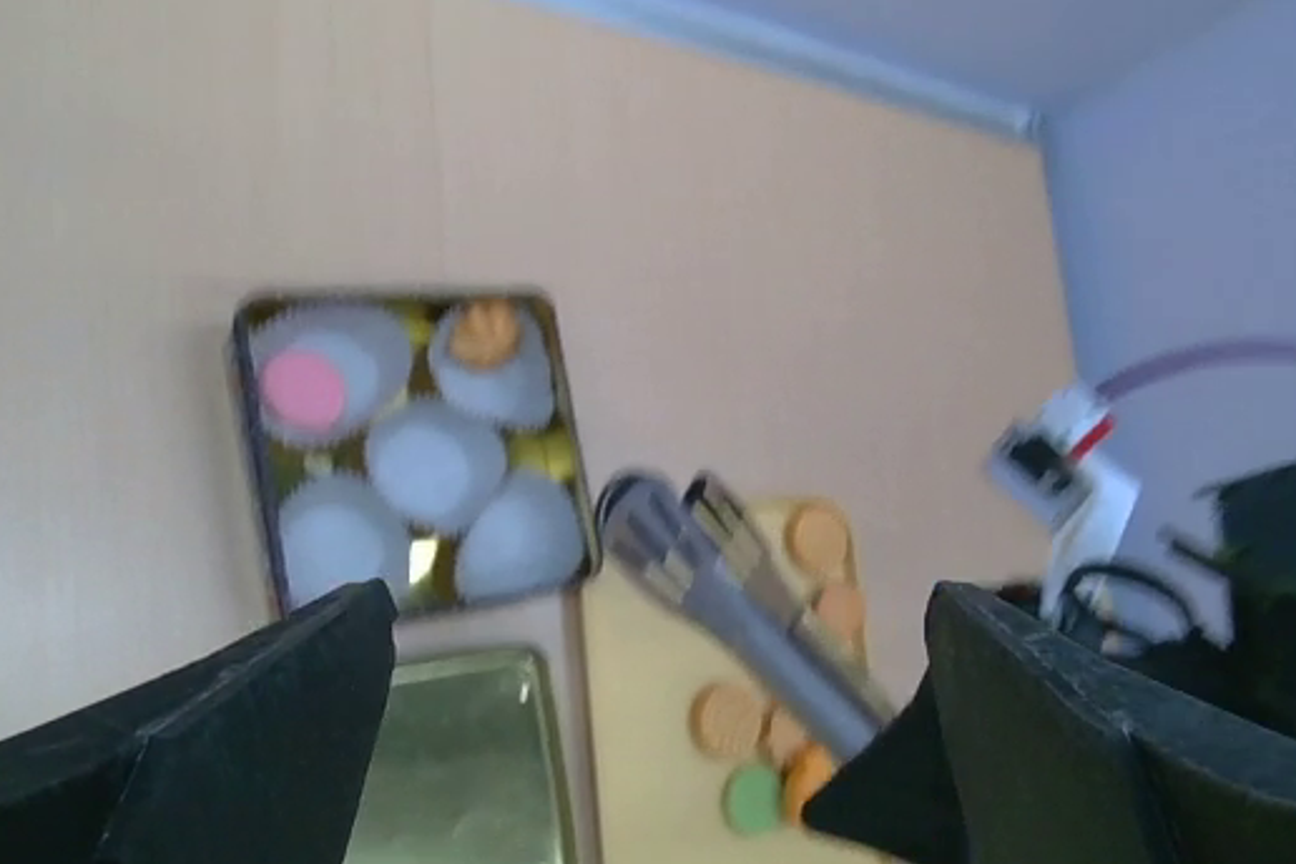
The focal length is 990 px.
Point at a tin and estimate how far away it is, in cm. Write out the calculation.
Location: (405, 453)
Edges: (251, 470), (574, 421)
Apparent span = sqrt((574 - 251)**2 + (470 - 421)**2) = 327 px
True span ~ 17.9 cm
Depth = focal length * true span / apparent span = 990 * 17.9 / 327 = 54.2 cm
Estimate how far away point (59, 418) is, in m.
0.466
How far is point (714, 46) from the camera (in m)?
0.737
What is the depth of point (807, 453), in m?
0.716
